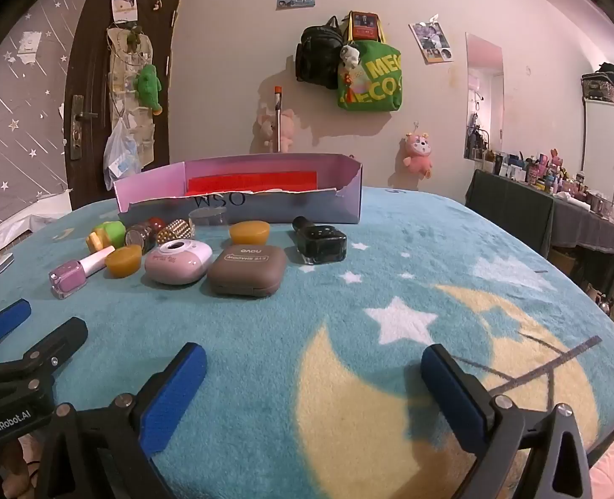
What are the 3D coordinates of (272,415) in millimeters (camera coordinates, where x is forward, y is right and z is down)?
(83, -14, 62)

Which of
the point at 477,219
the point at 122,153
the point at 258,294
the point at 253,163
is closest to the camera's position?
the point at 258,294

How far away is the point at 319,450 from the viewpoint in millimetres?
69

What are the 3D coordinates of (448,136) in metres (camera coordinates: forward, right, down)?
(1.233, 0.806, -0.677)

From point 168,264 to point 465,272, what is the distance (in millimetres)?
227

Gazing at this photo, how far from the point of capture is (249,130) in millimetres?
1290

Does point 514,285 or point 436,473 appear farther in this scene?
point 514,285

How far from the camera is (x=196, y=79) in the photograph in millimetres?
1154

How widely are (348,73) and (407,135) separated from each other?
474mm

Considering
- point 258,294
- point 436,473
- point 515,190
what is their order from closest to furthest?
1. point 436,473
2. point 258,294
3. point 515,190

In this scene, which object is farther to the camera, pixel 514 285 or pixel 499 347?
pixel 514 285

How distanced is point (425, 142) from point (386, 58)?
49.4 cm

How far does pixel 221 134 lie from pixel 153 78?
52.8cm

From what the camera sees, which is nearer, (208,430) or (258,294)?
(208,430)

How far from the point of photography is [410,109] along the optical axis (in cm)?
119.3

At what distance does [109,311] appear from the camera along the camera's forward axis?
0.136 meters

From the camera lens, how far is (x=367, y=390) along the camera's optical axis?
0.306 feet

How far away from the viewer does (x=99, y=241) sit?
0.204m

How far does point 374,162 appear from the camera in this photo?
1333 mm

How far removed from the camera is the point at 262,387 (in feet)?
0.314

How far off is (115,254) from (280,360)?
0.179 m

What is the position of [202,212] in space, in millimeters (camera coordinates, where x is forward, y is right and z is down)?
(236, -102, -38)

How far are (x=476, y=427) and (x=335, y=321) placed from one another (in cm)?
9.4
